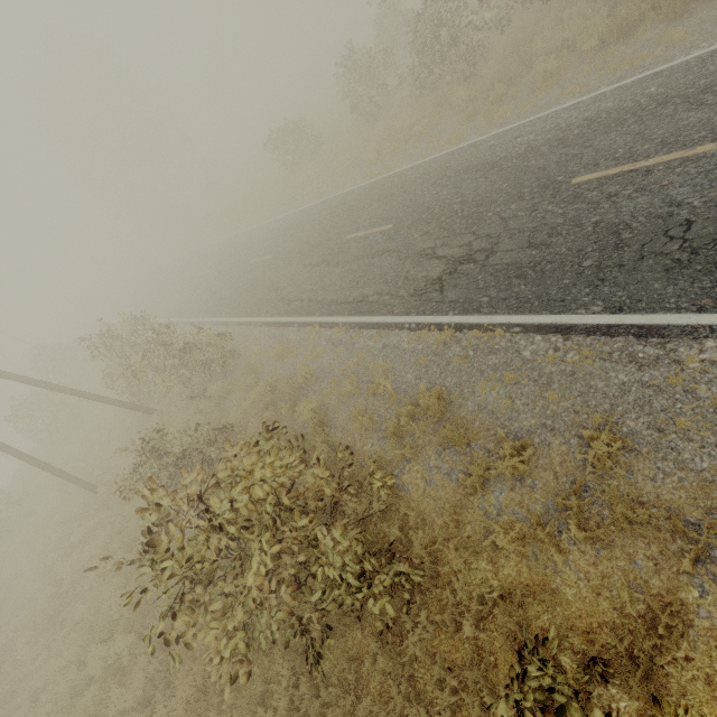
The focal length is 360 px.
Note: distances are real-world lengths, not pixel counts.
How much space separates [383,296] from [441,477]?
5.26 metres

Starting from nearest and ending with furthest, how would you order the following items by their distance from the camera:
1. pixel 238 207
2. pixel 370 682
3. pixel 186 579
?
pixel 186 579 < pixel 370 682 < pixel 238 207

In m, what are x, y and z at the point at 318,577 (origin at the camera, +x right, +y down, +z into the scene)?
(-0.47, 2.58, 4.23)

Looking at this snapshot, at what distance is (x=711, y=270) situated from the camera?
17.1 ft

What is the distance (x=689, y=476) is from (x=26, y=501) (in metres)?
26.0

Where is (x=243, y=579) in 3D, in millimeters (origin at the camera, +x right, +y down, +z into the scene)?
(-1466, 2826, 4578)

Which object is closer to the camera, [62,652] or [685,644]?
[685,644]

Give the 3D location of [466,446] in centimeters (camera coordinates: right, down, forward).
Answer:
(186, 152, 618)

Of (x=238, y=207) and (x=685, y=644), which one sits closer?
(x=685, y=644)

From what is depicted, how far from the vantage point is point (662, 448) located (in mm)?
4586

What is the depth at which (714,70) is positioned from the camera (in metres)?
7.25

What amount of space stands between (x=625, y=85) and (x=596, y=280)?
6276mm

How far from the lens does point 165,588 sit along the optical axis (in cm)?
470

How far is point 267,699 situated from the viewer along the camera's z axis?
601cm

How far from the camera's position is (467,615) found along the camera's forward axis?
4.82 metres

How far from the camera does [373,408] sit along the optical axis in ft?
26.2

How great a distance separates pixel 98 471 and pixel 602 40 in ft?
76.3

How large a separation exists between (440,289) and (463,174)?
4632mm

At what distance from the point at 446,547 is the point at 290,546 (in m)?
2.53

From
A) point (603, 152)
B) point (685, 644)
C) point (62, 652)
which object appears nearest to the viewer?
point (685, 644)

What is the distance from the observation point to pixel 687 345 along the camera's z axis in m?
5.03

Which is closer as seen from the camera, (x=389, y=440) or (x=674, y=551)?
(x=674, y=551)
